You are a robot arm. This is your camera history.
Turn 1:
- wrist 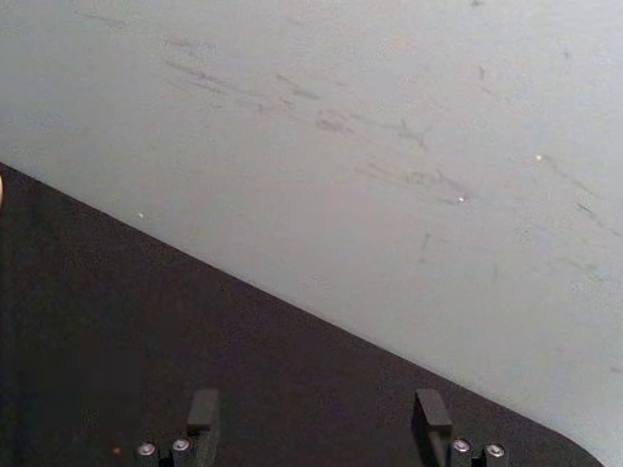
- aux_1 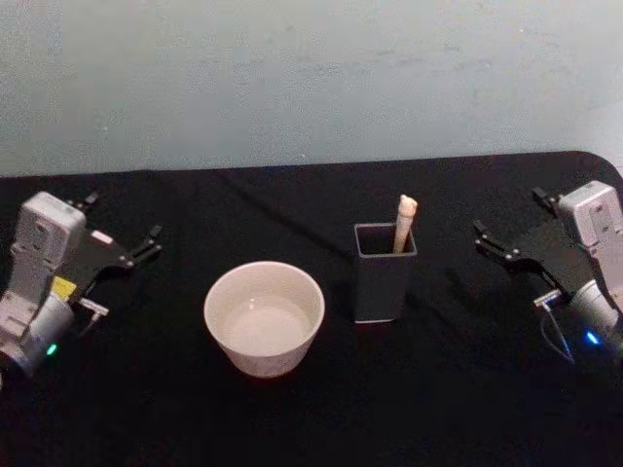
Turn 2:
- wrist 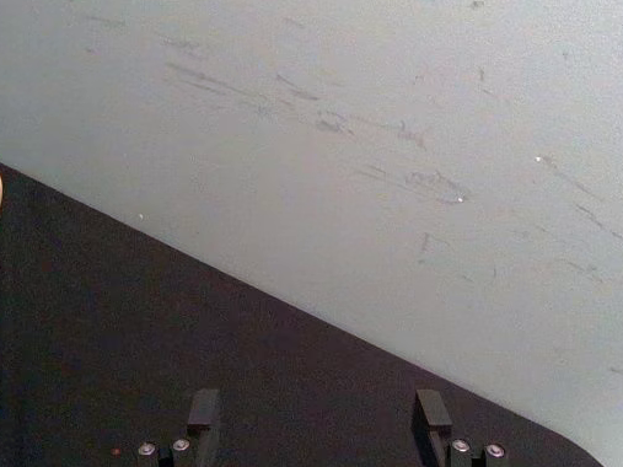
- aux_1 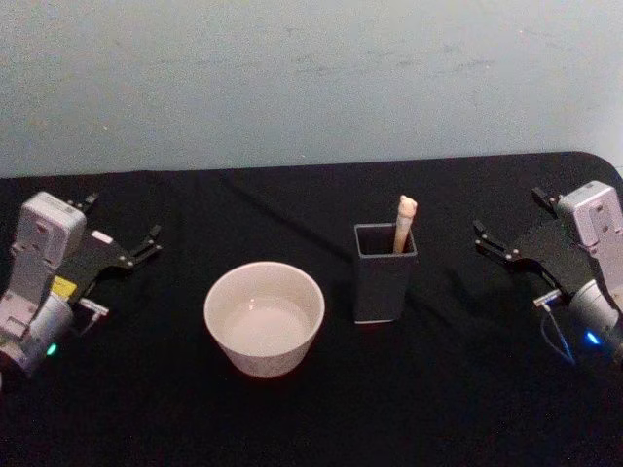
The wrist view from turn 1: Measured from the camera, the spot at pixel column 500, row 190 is 379 mm away.
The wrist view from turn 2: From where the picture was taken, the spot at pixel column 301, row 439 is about 317 mm away.
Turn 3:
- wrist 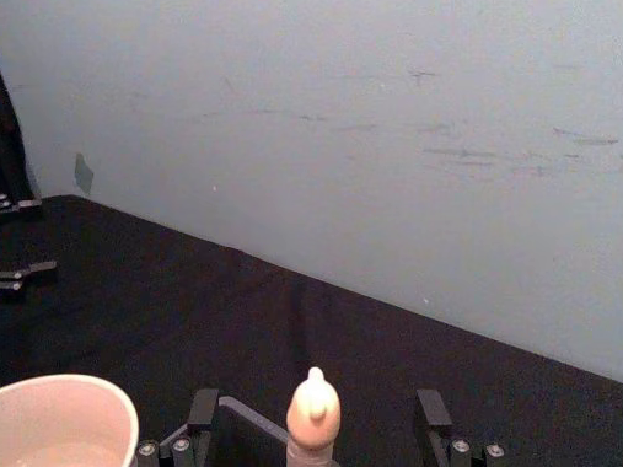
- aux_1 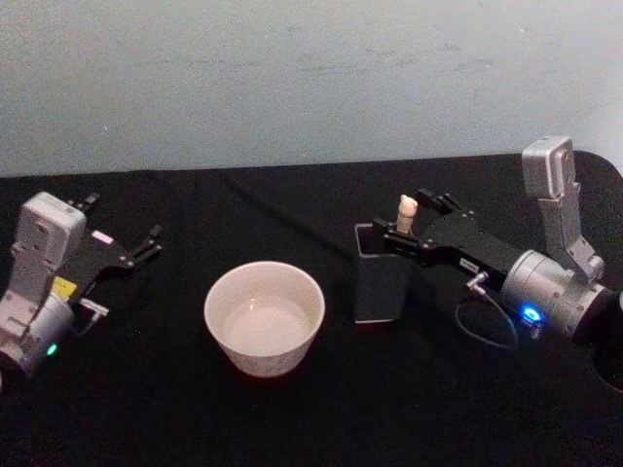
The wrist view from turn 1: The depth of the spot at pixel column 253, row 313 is 410 mm.
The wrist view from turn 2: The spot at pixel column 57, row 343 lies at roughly 311 mm from the camera.
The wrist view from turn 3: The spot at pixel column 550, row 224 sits 372 mm from the camera.
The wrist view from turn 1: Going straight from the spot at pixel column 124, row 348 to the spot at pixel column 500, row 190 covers 302 mm.
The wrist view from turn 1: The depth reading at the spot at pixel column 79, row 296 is 353 mm.
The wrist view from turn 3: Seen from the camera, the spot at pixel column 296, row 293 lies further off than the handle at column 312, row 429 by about 362 mm.
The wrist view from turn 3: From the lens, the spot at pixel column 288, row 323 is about 460 mm away.
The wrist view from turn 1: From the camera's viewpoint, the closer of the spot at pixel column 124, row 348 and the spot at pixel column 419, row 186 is the spot at pixel column 124, row 348.
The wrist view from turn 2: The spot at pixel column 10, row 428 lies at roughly 253 mm from the camera.
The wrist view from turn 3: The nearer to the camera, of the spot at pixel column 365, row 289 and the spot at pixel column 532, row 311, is the spot at pixel column 532, row 311.
